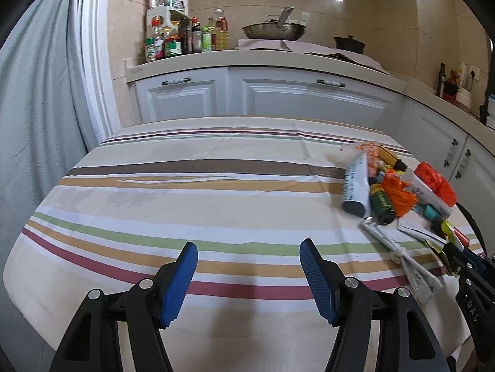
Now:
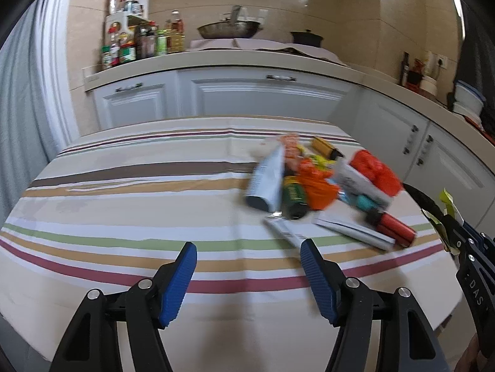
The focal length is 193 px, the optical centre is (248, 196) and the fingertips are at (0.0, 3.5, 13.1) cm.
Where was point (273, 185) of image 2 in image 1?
[365, 192]
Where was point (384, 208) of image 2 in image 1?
[445, 217]
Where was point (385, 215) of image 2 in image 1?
[447, 224]
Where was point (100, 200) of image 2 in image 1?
[170, 195]
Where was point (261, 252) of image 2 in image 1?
[366, 256]
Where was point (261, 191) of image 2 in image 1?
[357, 196]
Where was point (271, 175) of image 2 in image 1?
[361, 181]
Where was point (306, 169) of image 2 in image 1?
[392, 178]
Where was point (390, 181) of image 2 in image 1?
[448, 193]
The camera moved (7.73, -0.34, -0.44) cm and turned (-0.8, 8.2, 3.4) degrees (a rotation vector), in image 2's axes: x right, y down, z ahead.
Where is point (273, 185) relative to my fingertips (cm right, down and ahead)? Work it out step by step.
Same point in image 1: (365, 192)
Lens distortion: too large to triangulate
Depth ~ 21.7 cm
Right of the camera = (x - centre x) * depth / focal length = (273 - 248) * 21.7 / 193 = 2.8 cm
Down from the camera = (y - centre y) * depth / focal length = (185 - 196) * 21.7 / 193 = -1.2 cm
Offset = (right, down, depth) - fingertips = (2.8, -1.2, 21.7) - (0.0, 3.5, 13.1) = (2.8, -4.7, 8.6) cm
Between the fingers? no
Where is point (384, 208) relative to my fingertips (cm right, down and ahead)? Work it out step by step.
Same point in image 1: (445, 217)
Lens distortion: too large to triangulate
Depth ~ 20.2 cm
Right of the camera ~ 17.3 cm
Down from the camera ~ 1.5 cm
Offset = (right, down, depth) - fingertips = (17.3, 1.5, 20.2) - (0.0, 3.5, 13.1) = (17.3, -2.0, 7.1) cm
Between the fingers? no
